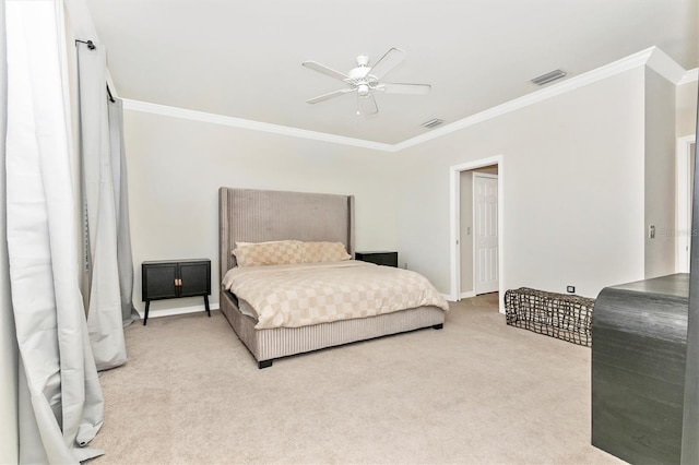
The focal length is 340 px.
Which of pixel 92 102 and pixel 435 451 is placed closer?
pixel 435 451

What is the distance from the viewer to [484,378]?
2.41 meters

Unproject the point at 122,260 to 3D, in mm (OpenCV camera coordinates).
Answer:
(-2355, 289, 3510)

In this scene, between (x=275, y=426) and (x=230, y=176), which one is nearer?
(x=275, y=426)

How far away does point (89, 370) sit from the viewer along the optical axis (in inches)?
70.7

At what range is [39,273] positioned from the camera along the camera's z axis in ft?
4.73

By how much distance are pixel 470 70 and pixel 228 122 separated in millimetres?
3125

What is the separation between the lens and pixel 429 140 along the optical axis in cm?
534

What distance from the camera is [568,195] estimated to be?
141 inches

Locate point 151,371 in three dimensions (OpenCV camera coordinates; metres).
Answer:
(-1.49, 1.05, 2.55)

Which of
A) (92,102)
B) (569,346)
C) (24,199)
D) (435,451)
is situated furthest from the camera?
(569,346)

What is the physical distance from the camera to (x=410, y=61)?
3066mm

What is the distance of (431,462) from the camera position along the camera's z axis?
157 cm

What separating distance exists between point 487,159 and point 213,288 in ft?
13.2

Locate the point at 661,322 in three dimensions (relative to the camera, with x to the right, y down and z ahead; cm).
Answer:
(130, 38, 141)

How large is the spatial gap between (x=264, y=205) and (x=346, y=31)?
8.99 ft

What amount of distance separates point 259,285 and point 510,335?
8.18ft

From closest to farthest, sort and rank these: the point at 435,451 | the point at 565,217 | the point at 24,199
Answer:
the point at 24,199, the point at 435,451, the point at 565,217

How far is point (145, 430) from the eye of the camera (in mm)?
1809

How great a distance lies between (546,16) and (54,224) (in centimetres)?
327

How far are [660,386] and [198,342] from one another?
3.31 metres

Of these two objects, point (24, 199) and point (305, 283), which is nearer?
point (24, 199)

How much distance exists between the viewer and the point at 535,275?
12.8 ft
